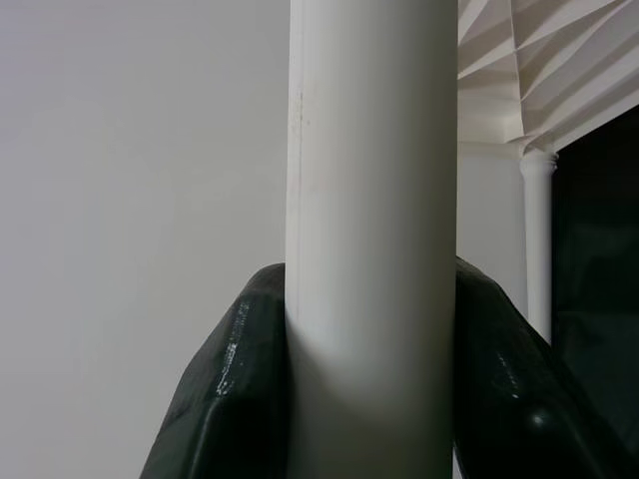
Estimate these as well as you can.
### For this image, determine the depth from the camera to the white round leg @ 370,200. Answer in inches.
Around 2.6 in.

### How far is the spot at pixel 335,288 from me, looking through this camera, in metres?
Around 0.065 m.

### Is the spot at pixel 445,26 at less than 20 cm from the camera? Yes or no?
Yes.

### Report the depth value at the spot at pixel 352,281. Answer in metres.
Around 0.065 m.

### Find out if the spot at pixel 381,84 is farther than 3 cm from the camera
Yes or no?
Yes.

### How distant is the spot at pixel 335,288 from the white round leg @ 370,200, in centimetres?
Around 1.5 cm.

